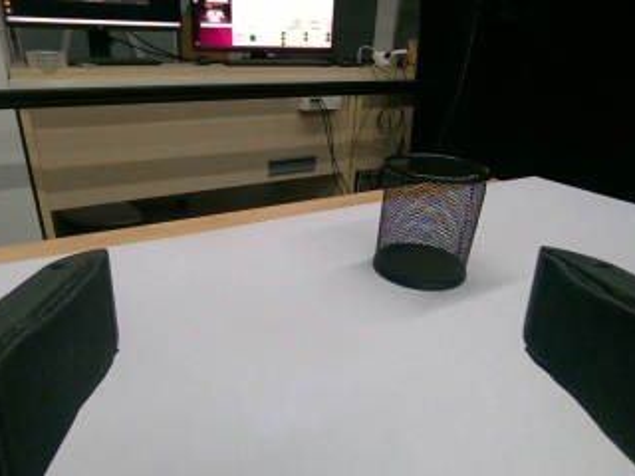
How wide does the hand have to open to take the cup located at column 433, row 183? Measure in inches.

3.0 in.

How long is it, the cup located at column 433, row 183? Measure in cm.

12.2 cm.

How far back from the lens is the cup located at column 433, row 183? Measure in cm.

32.3 cm.

